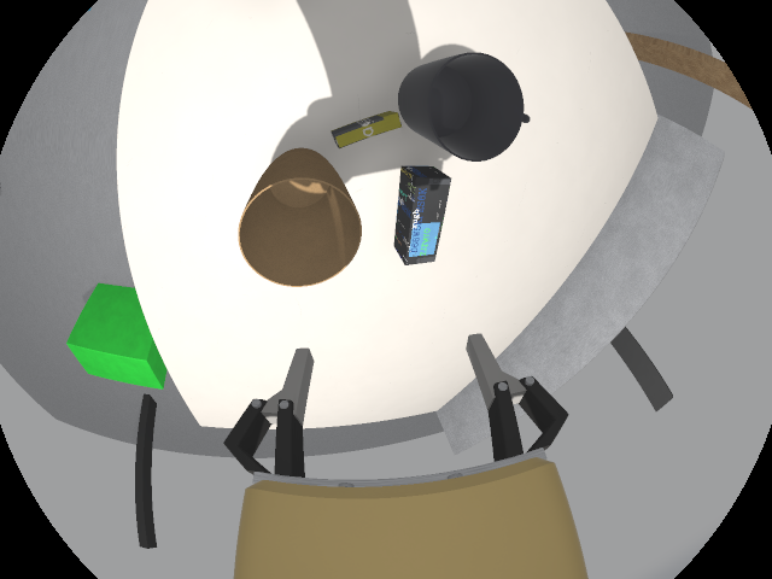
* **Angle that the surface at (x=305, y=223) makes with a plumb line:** 4°
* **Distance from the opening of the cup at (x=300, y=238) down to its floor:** 12.4 cm
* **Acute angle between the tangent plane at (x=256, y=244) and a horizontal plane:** 89°
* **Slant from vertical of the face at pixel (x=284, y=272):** 0°
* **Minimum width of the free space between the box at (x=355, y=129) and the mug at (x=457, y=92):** 0.9 cm
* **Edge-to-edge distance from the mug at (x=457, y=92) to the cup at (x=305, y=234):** 8.1 cm
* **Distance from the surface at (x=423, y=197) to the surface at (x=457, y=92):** 13.1 cm
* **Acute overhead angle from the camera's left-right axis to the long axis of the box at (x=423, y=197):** 86°
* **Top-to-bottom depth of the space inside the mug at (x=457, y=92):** 7.8 cm
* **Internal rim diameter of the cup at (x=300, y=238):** 7.8 cm
